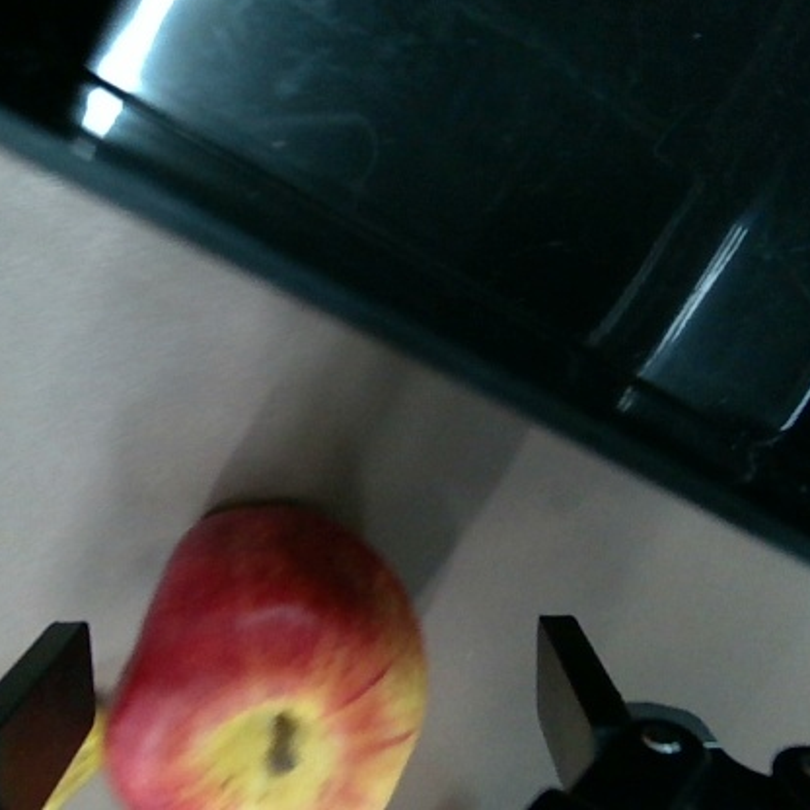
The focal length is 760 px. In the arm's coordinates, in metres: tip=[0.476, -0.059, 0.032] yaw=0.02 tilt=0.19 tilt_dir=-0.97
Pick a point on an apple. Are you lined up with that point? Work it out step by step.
Apple: at (269, 664)
Spot straight below the gripper: (318, 636)
Offset right in the picture ≈ -0.010 m
Offset up in the picture ≈ 0.009 m, ignoring height (the point only appears below the landing spot because of the viewpoint)
Picture right, in the arm's axes = (cos(yaw), sin(yaw)) = (cos(0.02), sin(0.02)) = (1.000, 0.020)
Picture up, in the arm's axes = (-sin(yaw), cos(yaw)) = (-0.020, 1.000)
Move = offset right × picture right + offset up × picture up = -0.010 × (1.000, 0.020) + 0.009 × (-0.020, 1.000) = (-0.010, 0.009) m
Goal = tip + move = (0.476, -0.059) + (-0.010, 0.009) = (0.466, -0.050) m
Distance to move = √((-0.010)² + 0.009²) = 0.013 m
Lined up (within 0.02 m)? 0.013 < 0.02, so yes
